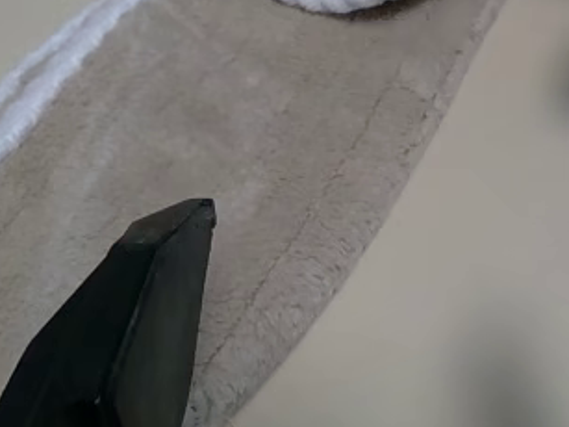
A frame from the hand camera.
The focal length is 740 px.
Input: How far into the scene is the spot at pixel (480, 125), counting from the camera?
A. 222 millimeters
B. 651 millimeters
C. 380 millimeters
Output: A
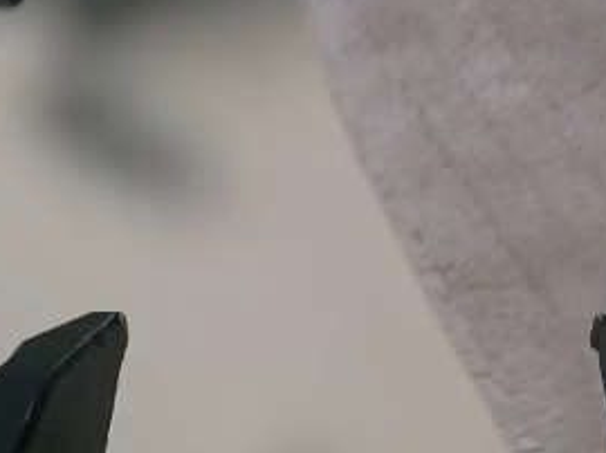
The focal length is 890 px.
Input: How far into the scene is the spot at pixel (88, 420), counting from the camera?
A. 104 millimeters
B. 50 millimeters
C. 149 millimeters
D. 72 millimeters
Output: A
